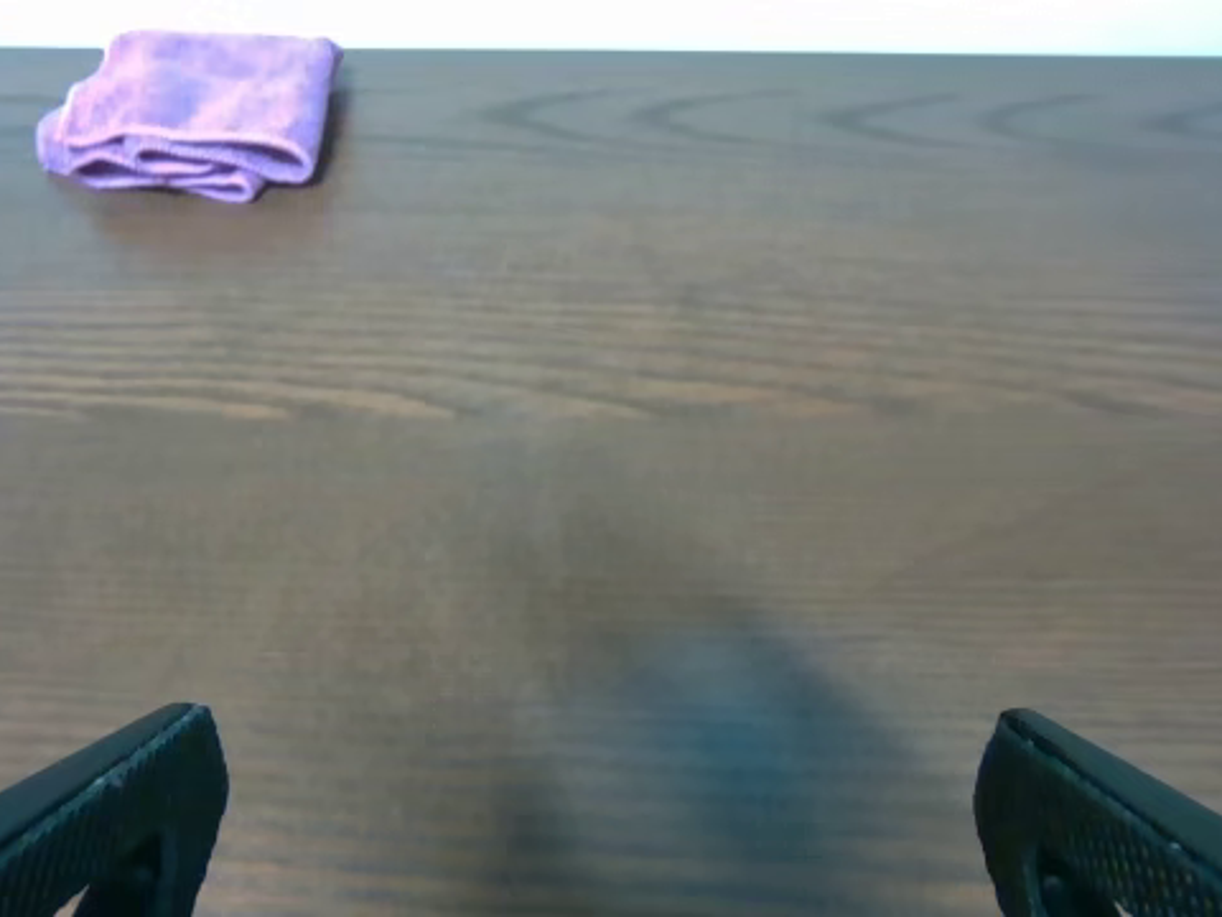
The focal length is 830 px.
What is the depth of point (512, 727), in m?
0.23
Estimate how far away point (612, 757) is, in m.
0.22
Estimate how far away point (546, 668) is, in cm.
24.2
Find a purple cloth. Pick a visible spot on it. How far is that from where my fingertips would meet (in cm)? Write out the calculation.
Where the fingertips would meet: pixel (587, 753), depth ≈ 9.5 cm
Purple cloth: pixel (194, 115), depth ≈ 40.4 cm
Ahead = object depth - fingertip depth = 40.4 - 9.5 = 30.9 cm
Right of the fingertips ≈ -19.7 cm
Down from the fingertips ≈ -20.3 cm
Straight-line distance = √(ahead² + right² + down²) = √(30.9² + (-19.7)² + (-20.3)²) = 41.9 cm
